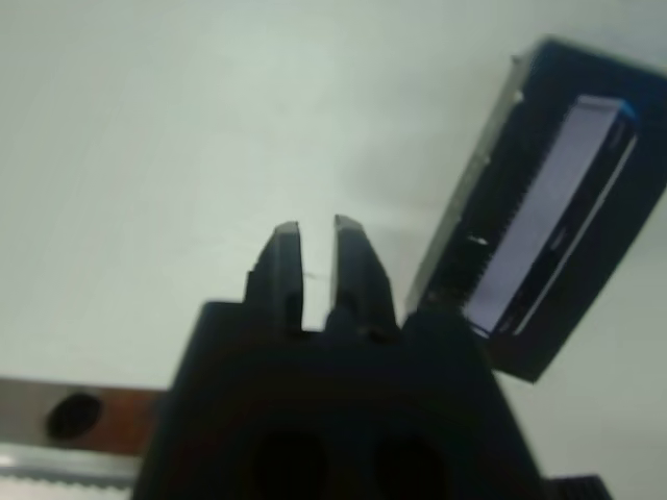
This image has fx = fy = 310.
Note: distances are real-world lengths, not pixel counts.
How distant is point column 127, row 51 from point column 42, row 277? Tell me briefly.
roughly 18.3cm

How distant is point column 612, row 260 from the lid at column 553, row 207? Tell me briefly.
roughly 2.7cm

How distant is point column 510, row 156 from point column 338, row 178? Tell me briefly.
roughly 7.0cm

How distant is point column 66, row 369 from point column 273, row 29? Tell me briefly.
roughly 31.3cm

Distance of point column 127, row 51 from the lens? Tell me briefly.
15.7cm, roughly.

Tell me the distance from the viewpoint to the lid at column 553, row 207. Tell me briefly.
The depth is 10.1cm.

